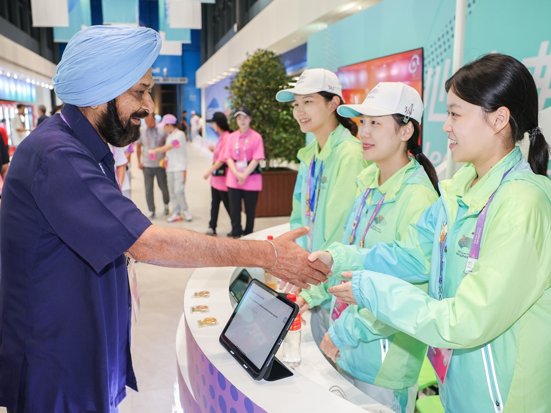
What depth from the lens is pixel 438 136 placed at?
402 centimetres

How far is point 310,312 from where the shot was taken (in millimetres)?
2402

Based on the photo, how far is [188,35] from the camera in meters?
13.3

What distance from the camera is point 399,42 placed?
4.77 meters

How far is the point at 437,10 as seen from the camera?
4.07 meters

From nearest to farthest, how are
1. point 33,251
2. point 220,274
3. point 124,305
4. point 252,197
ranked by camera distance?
1. point 33,251
2. point 124,305
3. point 220,274
4. point 252,197

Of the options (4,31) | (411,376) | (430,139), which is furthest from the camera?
(4,31)

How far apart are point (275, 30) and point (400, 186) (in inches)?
375

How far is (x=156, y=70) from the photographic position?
28966mm

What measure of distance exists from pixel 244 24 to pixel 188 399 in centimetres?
1647

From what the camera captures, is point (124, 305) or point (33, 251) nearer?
point (33, 251)

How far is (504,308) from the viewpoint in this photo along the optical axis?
1102 mm

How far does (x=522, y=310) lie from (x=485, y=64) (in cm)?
70

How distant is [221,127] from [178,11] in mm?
6454

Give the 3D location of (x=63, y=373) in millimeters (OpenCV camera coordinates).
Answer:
(-590, 465, 1202)

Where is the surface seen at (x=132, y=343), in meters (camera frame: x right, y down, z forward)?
(-1.13, 1.08, 3.43)

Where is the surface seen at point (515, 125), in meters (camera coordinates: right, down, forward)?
(0.69, -0.23, 1.29)

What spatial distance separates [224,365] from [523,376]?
848 mm

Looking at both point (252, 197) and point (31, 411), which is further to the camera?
point (252, 197)

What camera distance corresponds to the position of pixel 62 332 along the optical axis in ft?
3.88

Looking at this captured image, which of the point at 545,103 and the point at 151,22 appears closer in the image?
the point at 545,103

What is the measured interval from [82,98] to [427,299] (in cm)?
111

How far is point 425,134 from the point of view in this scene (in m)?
4.19
